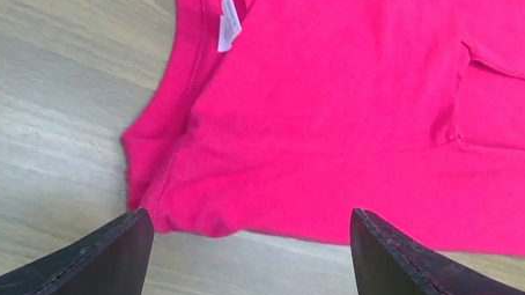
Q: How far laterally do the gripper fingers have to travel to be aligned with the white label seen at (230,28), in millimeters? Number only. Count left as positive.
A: 17
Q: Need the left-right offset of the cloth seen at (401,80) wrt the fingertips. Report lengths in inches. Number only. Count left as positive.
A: -4.3
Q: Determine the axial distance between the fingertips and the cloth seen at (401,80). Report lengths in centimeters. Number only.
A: 19.2
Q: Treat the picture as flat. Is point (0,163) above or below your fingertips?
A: above
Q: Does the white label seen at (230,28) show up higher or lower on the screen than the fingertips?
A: higher
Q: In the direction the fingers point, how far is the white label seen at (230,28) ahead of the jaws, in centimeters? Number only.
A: 16.8
